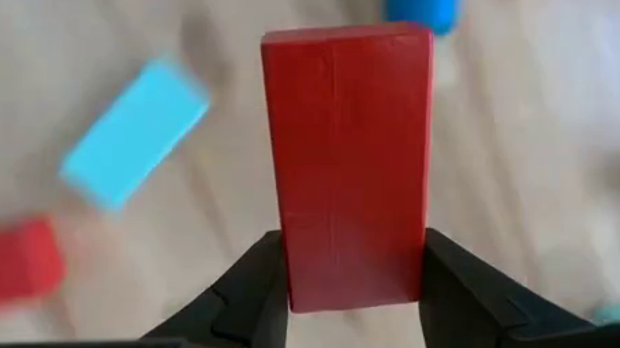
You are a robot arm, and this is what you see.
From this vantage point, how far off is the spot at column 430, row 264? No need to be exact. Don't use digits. three inches
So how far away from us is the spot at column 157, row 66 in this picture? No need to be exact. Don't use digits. seven inches
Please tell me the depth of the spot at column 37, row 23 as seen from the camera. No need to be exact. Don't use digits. seven inches
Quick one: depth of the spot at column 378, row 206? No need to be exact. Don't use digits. three inches
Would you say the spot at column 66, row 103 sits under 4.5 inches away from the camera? no
